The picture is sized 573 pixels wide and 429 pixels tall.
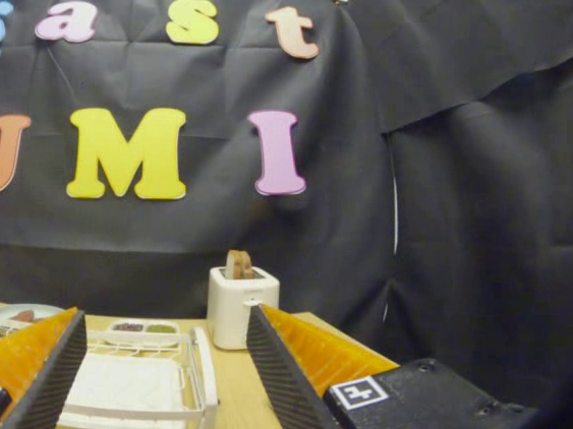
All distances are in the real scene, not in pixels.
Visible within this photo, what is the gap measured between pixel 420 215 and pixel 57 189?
43.71 inches

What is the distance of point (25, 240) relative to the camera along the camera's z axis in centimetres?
69.4

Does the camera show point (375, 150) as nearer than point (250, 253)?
No

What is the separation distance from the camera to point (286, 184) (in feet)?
3.326

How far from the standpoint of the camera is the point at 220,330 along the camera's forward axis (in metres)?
0.592

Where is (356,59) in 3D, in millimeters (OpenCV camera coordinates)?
(330, -667, 1147)

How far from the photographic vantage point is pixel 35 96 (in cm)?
70.4

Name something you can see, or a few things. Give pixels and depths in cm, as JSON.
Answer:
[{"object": "pale dish", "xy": [22, 313], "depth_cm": 54.4}, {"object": "white dish rack", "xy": [144, 395], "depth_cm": 35.8}, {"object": "white toaster", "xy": [240, 306], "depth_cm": 58.4}]

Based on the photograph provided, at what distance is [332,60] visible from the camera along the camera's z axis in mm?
1116

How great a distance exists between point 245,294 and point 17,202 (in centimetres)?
70.0

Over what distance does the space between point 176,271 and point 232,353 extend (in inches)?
15.22

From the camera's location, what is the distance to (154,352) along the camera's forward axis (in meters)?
0.525

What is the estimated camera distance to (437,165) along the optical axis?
0.939 meters

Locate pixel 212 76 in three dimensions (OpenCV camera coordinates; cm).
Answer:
(-21.8, -51.7, 96.9)

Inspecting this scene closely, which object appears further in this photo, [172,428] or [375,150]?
[375,150]

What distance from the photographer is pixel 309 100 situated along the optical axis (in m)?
1.060

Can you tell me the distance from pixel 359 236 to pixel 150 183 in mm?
695

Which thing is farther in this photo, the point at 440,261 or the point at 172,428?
the point at 440,261
